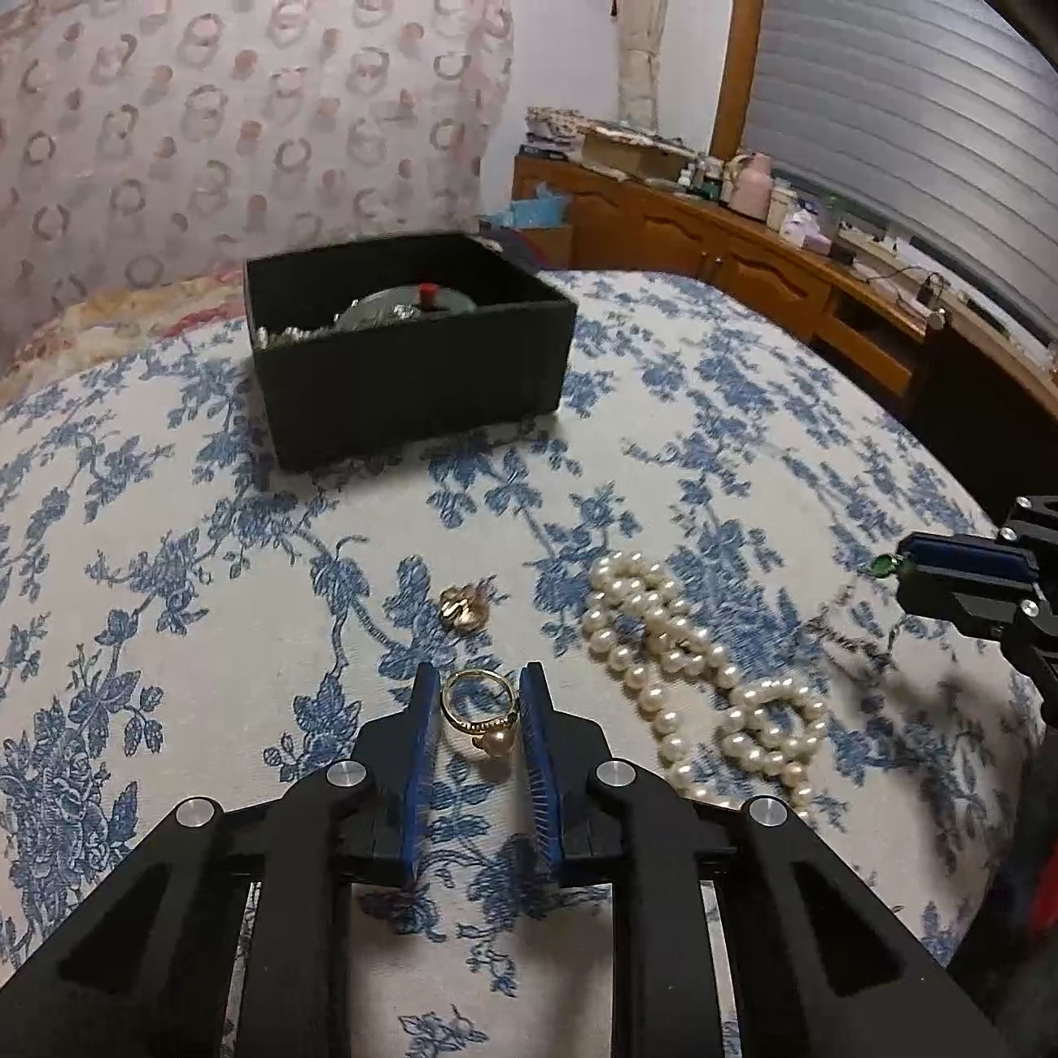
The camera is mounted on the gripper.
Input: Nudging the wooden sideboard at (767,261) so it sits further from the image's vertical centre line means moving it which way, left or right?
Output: Right
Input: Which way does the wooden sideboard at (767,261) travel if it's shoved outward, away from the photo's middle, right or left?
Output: Right
